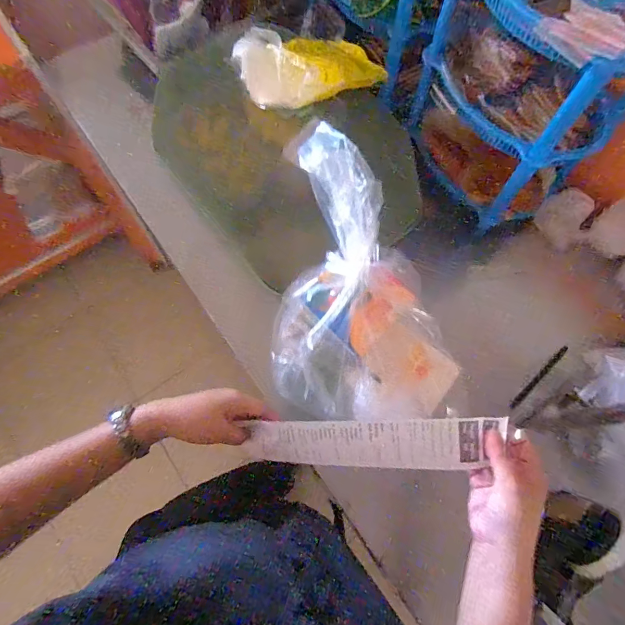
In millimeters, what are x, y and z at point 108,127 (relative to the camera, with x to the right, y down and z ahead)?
(-524, -475, 996)

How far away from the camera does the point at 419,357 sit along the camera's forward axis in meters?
0.477

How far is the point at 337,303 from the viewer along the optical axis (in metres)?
0.429

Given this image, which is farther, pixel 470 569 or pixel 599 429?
pixel 599 429

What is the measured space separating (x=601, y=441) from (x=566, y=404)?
0.062 m

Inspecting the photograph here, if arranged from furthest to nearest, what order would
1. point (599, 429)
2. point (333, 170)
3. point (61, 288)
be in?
point (599, 429) → point (61, 288) → point (333, 170)

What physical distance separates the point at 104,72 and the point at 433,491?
1.169 meters

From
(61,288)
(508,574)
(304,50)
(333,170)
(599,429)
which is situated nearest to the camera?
(508,574)

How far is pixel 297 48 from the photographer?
0.594m

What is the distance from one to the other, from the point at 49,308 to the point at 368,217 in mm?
401

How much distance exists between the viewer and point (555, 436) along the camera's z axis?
1.880ft

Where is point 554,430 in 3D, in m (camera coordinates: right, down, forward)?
(0.360, 0.175, 0.575)

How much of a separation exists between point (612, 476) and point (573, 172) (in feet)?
1.527

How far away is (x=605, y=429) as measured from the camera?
527 millimetres

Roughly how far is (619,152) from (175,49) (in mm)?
727

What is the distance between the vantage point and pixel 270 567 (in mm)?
408

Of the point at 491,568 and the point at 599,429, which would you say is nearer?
the point at 491,568

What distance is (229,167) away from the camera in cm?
77.3

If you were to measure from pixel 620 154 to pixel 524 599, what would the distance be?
0.628m

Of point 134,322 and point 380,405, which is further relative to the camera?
point 134,322

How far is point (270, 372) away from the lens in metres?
0.486

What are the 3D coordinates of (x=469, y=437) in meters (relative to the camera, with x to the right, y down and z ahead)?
(0.150, 0.120, 0.370)

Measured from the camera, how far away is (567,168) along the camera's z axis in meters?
0.636
